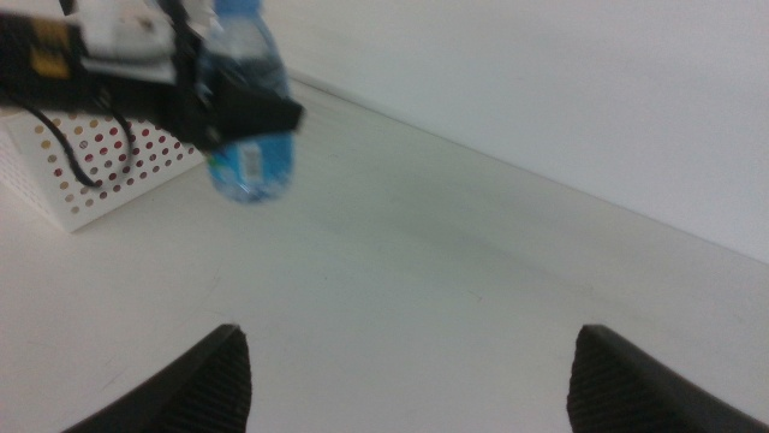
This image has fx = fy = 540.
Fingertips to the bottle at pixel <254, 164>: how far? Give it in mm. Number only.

264

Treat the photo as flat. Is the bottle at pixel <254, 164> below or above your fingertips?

above

